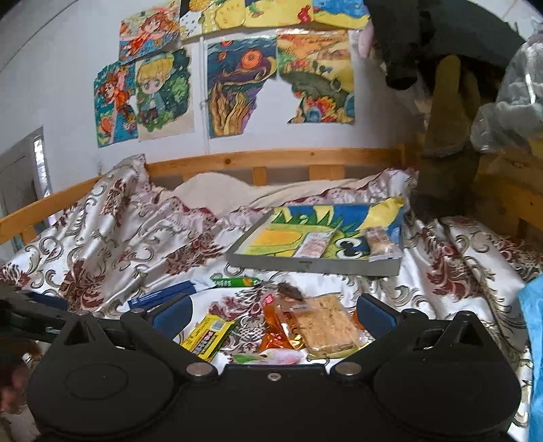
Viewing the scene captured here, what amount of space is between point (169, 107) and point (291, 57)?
0.484 metres

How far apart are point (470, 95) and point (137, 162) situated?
98.0 centimetres

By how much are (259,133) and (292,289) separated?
638 mm

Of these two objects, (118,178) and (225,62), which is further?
(225,62)

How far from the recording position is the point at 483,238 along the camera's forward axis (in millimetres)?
313

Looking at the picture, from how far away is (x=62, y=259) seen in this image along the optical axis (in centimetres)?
40.2

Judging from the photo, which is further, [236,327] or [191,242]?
[191,242]

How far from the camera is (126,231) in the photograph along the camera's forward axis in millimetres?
625

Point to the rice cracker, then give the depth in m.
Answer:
(323, 324), 0.322 m

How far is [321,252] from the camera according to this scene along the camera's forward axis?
502 mm

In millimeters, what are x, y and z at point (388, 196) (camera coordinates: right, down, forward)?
(307, -105, 634)

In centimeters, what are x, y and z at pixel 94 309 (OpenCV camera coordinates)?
(-32.0, 13.2, 35.4)

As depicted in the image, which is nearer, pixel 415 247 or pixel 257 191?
pixel 415 247

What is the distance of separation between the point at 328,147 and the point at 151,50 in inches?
31.76

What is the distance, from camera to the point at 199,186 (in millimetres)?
793

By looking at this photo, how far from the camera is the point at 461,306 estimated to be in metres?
0.297

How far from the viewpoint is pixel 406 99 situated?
1.872ft

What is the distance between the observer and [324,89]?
762 mm
